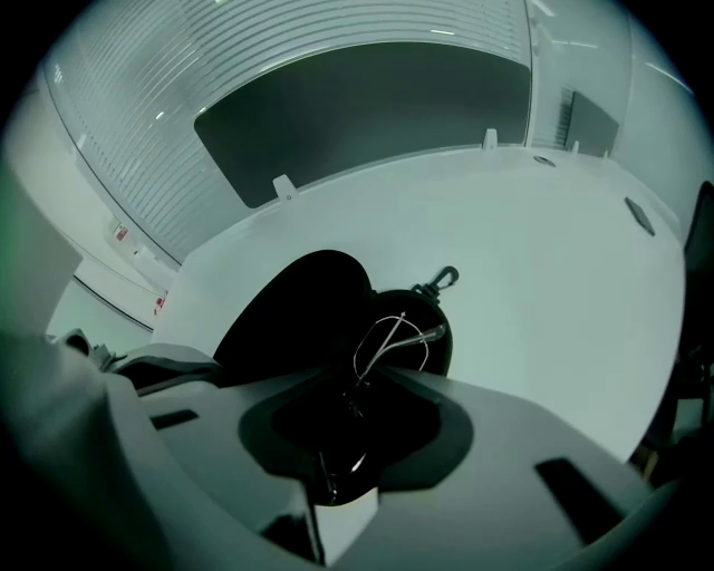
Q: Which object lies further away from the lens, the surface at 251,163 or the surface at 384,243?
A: The surface at 251,163
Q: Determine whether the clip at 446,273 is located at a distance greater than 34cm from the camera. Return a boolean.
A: False
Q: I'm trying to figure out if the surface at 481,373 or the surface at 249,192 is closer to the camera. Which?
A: The surface at 481,373
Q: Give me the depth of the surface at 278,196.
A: Approx. 33.5cm
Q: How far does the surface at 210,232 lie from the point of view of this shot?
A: Approx. 36.2cm
